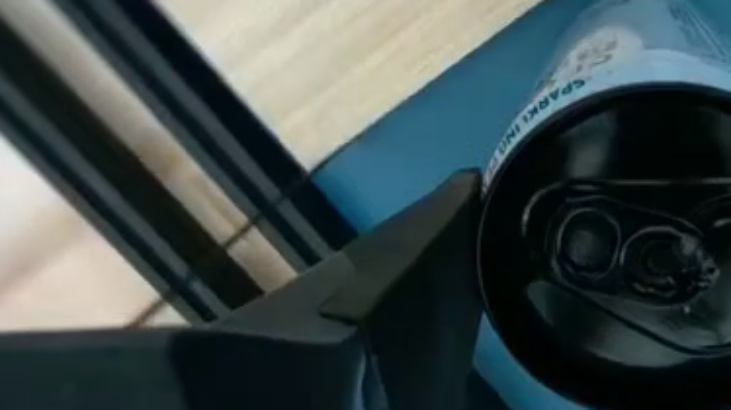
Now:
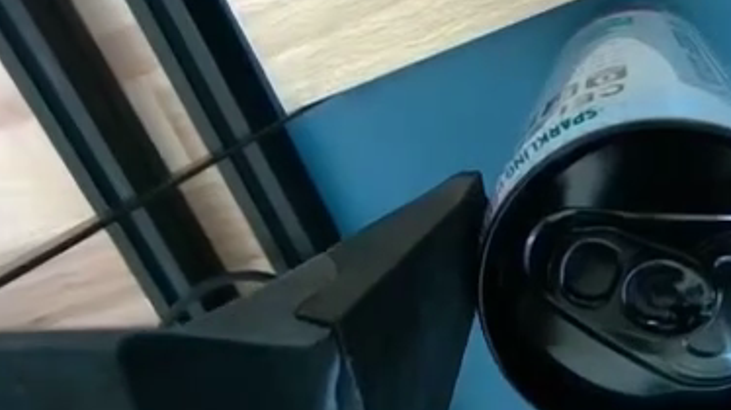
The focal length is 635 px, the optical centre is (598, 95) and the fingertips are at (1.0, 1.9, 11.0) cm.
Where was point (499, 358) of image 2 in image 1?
[501, 332]
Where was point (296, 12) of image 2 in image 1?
[293, 76]
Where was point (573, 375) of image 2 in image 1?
[577, 342]
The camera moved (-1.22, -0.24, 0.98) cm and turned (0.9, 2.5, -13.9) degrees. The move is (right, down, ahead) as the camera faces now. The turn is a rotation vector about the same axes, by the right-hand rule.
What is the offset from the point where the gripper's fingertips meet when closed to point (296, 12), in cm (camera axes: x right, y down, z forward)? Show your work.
Match in image 1: (293, 76)
Lens distortion: small
Corrected for the turn = (293, 76) rotated by (-0.9, -2.5, 13.9) degrees = (272, 8)
Shift in x = 272 - 296 = -24 px
Pixels from centre = 272 - 598 = -326 px
Depth = (focal length * move right - pixels from centre * move ahead) / shift = (635 * (-1.22) - (-326) * 0.98) / (-24) = (-774.7 - (-319.48)) / (-24) = -455.22 / (-24) = 19.0 cm
Right of the camera = (x - centre x) * depth / focal length = (296 - 598) * 19.0 / 635 = -9.0 cm
Down from the camera = (y - centre y) * depth / focal length = (12 - 95) * 19.0 / 635 = -2.5 cm
Offset = (right, down, depth) - fingertips = (-9.0, -2.5, 19.0) - (1.0, 1.9, 11.0) = (-10.0, -4.4, 8.0) cm
If I closed now, would that point be between the fingertips? no
